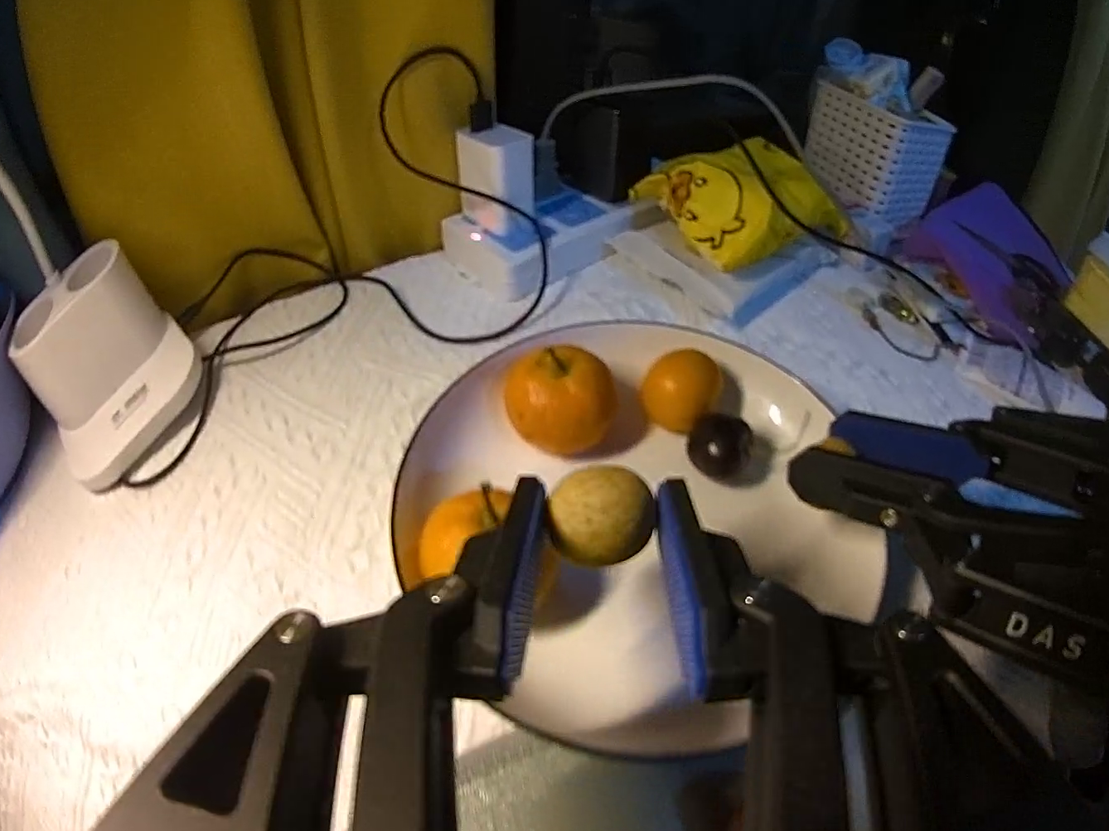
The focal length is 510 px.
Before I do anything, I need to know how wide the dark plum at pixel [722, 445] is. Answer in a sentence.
The dark plum at pixel [722, 445] has a width of 26 mm.
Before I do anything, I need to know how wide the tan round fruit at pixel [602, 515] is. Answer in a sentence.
The tan round fruit at pixel [602, 515] has a width of 24 mm.
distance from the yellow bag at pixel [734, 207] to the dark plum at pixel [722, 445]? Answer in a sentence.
The straight-line distance between the yellow bag at pixel [734, 207] and the dark plum at pixel [722, 445] is 151 mm.
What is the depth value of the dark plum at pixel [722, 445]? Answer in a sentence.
The range from the camera to the dark plum at pixel [722, 445] is 189 mm.
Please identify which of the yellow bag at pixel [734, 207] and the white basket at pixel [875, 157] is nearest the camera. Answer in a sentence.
The yellow bag at pixel [734, 207] and the white basket at pixel [875, 157] differ in depth, and the closer of them is the yellow bag.
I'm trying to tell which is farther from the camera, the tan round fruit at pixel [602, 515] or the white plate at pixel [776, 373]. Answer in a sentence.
Measured from the camera, the farther of the tan round fruit at pixel [602, 515] and the white plate at pixel [776, 373] is the white plate.
